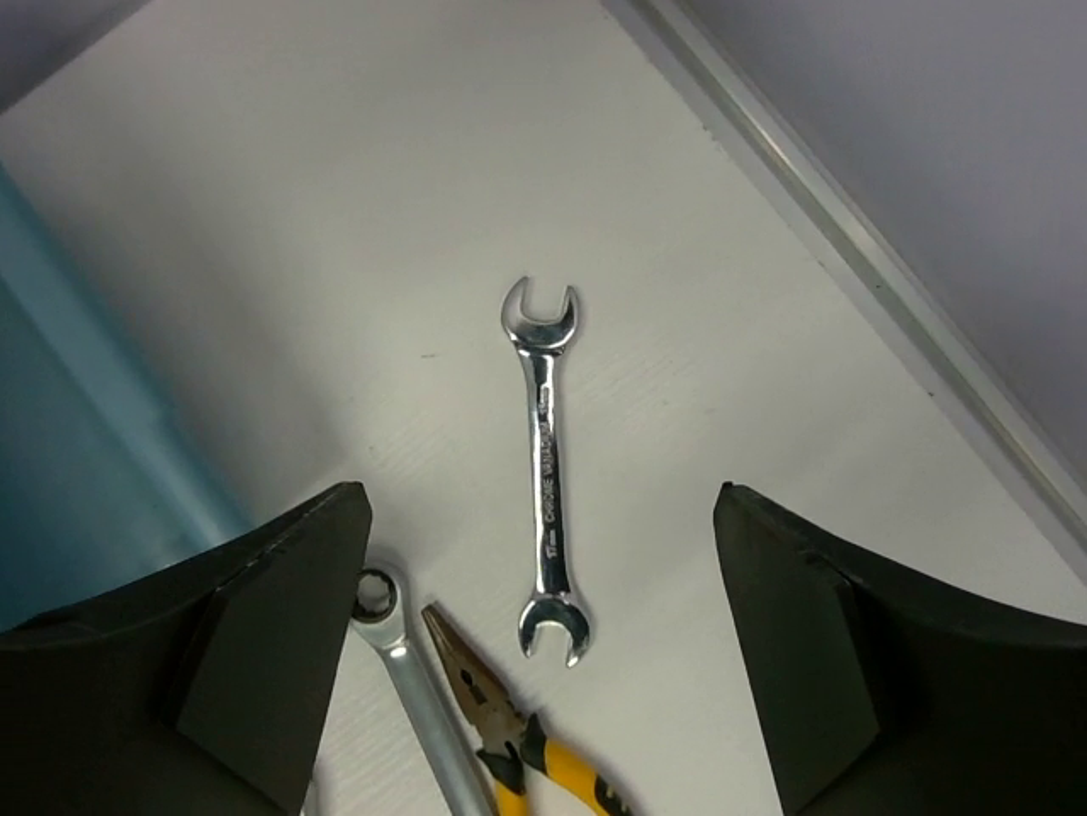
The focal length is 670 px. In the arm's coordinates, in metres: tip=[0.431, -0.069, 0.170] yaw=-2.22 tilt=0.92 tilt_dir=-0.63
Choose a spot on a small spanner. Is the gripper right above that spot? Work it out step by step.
Small spanner: at (547, 468)
Where the gripper would land: (554, 473)
Error right in the picture: about -0.004 m
Error up in the picture: about 0.003 m
Picture right, in the arm's axes = (cos(yaw), sin(yaw)) = (cos(-2.22), sin(-2.22)) = (-0.605, -0.797)
Picture up, in the arm's axes = (-sin(yaw), cos(yaw)) = (0.797, -0.605)
Move = error right * picture right + error up * picture up = -0.004 * (-0.605, -0.797) + 0.003 * (0.797, -0.605) = (0.005, 0.001) m
Target = tip + move = (0.431, -0.069) + (0.005, 0.001) = (0.436, -0.068) m
Length of the move = sqrt(0.005^2 + 0.001^2) = 0.005 m
Lined up (within 0.02 m)? 0.005 < 0.02, so yes
